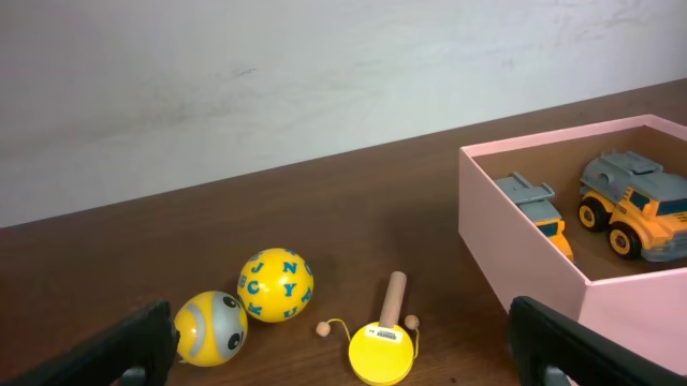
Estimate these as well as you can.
From the lens, the truck at [633, 204] is about 29.6 cm away.
Compared with the fingertips, the truck at [633, 204] sits off to the side by 24.9 cm right.
The face ball at [210, 321] lies to the gripper's left.
